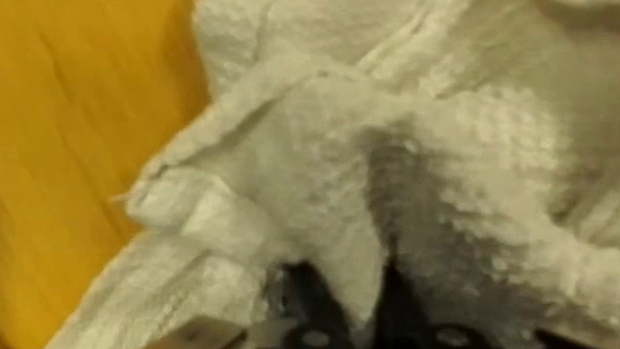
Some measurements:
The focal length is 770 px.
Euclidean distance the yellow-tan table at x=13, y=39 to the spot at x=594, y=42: 4.3 inches
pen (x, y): not in this picture
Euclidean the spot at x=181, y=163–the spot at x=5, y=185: 1.7 inches
